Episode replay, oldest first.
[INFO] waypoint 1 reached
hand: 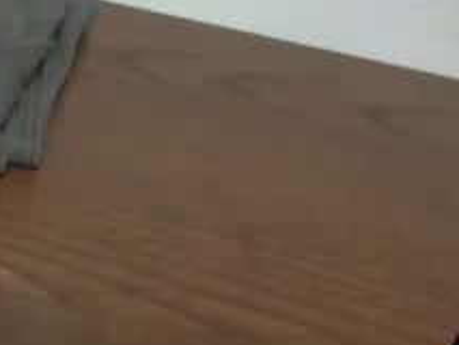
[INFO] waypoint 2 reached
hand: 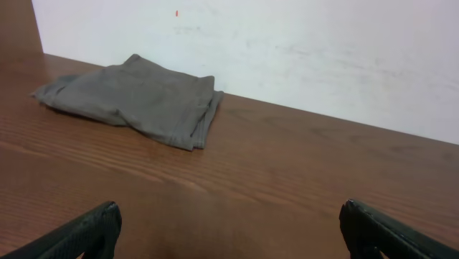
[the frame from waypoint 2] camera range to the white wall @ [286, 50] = 53 cm.
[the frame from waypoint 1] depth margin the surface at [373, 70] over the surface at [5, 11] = 17 cm.
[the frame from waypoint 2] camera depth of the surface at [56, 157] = 32 cm.
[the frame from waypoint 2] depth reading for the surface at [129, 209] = 27 cm.
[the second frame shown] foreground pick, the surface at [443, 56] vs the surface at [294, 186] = The surface at [294, 186].
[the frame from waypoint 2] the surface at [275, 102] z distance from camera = 60 cm.
